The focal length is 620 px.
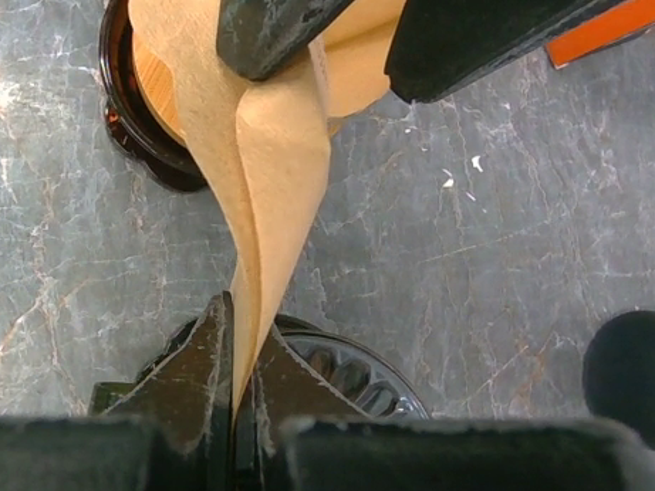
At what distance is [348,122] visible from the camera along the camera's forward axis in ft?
1.23

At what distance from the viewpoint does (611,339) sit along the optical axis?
42.6 centimetres

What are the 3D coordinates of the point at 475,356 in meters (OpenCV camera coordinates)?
(0.090, 0.069, 0.400)

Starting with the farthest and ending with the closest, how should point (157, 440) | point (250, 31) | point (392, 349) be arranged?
point (392, 349) → point (250, 31) → point (157, 440)

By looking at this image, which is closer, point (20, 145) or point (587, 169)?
point (20, 145)

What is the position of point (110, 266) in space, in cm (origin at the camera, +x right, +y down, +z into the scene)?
(-11.6, 1.1, 31.7)

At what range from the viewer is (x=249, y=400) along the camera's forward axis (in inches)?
3.32

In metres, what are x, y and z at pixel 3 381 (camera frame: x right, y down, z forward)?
(-0.164, 0.069, 0.293)

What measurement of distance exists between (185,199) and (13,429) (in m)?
0.31

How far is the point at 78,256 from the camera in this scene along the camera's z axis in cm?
31.1

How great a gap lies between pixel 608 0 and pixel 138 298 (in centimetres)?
27.6

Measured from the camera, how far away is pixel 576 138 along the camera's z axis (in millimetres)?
440

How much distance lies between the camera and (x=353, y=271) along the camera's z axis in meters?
0.37

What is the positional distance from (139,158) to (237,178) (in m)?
0.24

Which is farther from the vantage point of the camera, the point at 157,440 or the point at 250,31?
the point at 250,31

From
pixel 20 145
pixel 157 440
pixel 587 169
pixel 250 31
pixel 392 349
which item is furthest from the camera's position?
pixel 587 169

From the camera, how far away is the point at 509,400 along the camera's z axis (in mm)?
407

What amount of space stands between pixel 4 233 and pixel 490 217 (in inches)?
11.49

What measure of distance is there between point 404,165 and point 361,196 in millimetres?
36

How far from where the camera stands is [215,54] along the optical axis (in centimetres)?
10.1

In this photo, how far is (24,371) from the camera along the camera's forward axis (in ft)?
0.98

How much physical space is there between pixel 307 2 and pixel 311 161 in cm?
2.9

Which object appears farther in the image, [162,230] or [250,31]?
[162,230]
